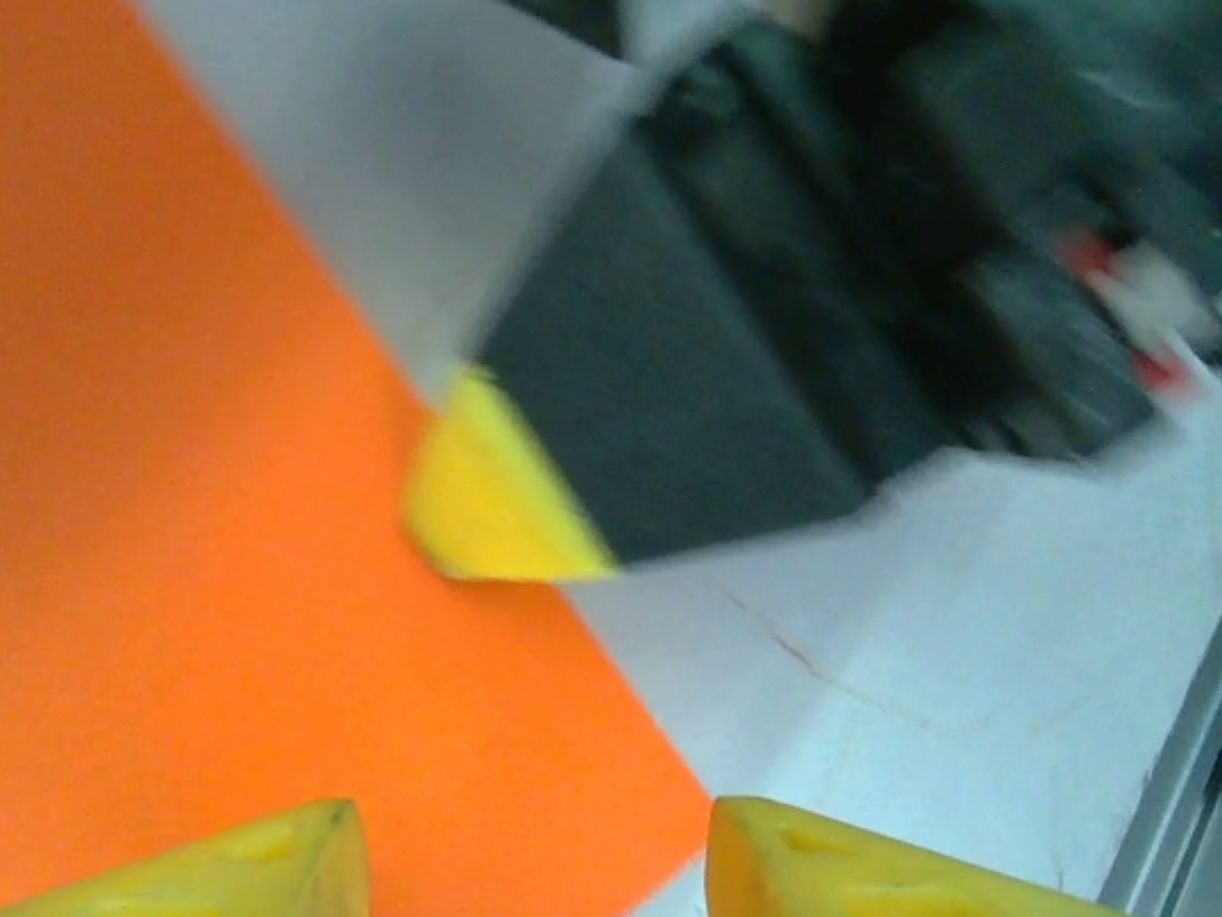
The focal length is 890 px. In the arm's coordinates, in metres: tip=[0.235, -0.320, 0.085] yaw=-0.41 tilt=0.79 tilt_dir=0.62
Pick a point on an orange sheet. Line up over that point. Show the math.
Orange sheet: at (121, 614)
Going straight down, the gripper lands at: (350, 789)
Offset right in the image ≈ -0.039 m
Offset up in the image ≈ 0.030 m
Image right, in the arm's axes = (cos(yaw), sin(yaw)) = (cos(-0.41), sin(-0.41)) = (0.917, -0.399)
Image up, in the arm's axes = (-sin(yaw), cos(yaw)) = (0.399, 0.917)
Move = offset right * image right + offset up * image up = -0.039 * (0.917, -0.399) + 0.030 * (0.399, 0.917) = (-0.024, 0.043) m
Goal = tip + move = (0.235, -0.320) + (-0.024, 0.043) = (0.211, -0.277) m
Distance to move = sqrt((-0.024)^2 + 0.043^2) = 0.049 m
Lined up before the move (within 0.02 m)? 0.049 >= 0.02, so no
